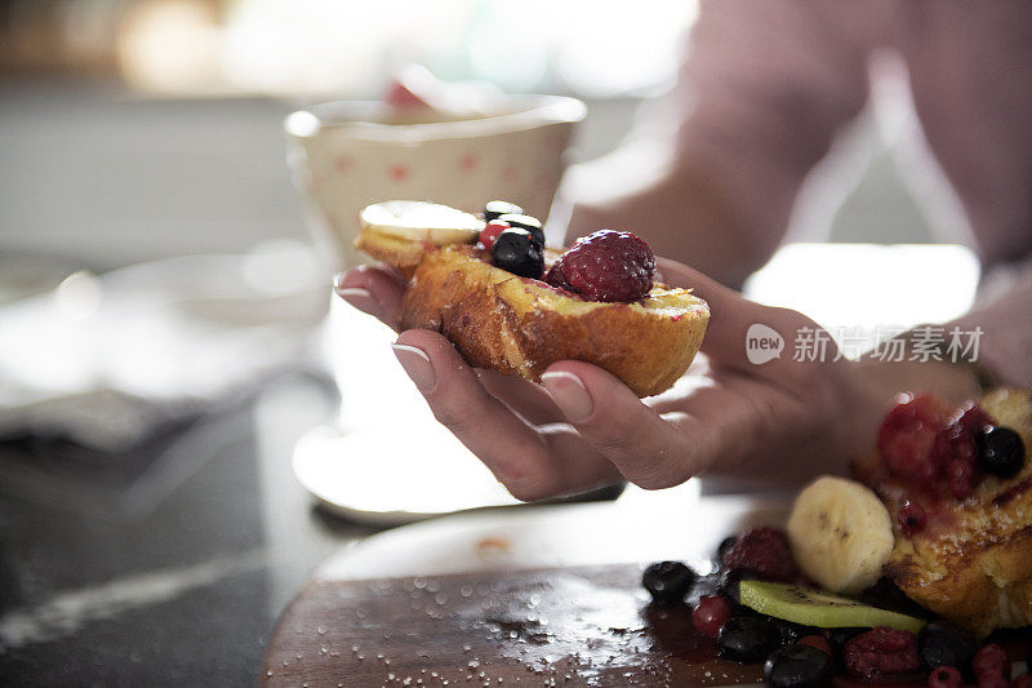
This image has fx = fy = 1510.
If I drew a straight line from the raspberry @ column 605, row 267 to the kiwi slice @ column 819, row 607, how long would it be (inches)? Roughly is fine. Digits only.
4
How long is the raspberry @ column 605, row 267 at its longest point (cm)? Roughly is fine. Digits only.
3
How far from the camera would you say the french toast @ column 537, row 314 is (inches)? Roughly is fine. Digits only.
15
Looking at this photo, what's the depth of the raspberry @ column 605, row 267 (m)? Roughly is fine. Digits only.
0.38
